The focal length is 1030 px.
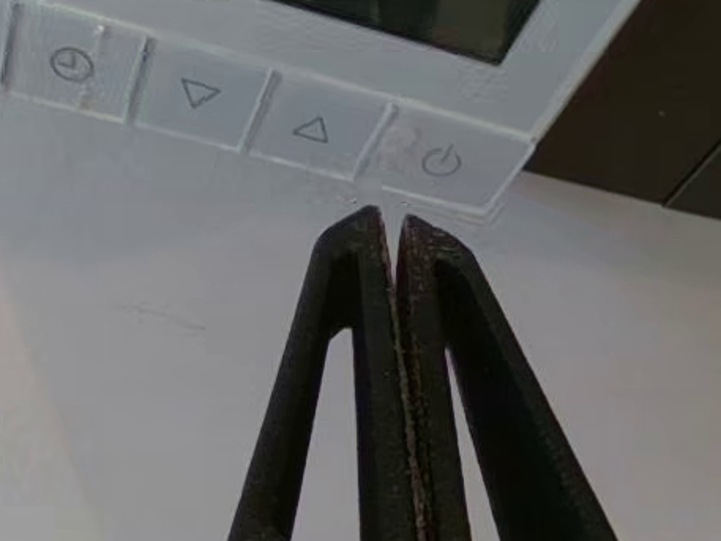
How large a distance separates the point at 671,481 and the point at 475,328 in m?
0.164

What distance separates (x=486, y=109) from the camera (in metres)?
0.134

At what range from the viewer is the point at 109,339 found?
0.197 m

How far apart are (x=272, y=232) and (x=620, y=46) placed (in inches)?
2.69

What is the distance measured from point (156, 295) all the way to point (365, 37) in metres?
0.081

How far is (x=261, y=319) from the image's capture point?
0.195 metres

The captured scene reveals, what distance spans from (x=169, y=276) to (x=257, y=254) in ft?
0.056

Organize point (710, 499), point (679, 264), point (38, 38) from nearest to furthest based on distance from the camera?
point (38, 38) < point (679, 264) < point (710, 499)

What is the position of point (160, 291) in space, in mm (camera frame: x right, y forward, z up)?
(-37, 187, -4)

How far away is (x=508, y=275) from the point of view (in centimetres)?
18.7

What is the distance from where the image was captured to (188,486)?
0.243 m

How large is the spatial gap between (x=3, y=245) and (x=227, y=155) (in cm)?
4.5

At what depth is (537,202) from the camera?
0.174 meters

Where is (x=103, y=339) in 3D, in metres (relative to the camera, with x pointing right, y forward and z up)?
(-0.050, 0.197, -0.014)

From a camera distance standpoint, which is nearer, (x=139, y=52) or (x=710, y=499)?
(x=139, y=52)

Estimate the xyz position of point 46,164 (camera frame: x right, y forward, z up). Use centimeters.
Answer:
(-5.0, 16.2, 1.7)

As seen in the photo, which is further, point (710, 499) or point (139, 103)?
point (710, 499)

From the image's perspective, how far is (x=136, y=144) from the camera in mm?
160

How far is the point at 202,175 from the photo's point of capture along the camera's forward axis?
0.165 m

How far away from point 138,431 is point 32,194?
0.074m

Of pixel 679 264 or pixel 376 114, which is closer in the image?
pixel 376 114

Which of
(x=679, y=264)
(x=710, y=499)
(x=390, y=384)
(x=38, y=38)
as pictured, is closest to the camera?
(x=390, y=384)

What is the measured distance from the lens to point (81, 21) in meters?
0.122
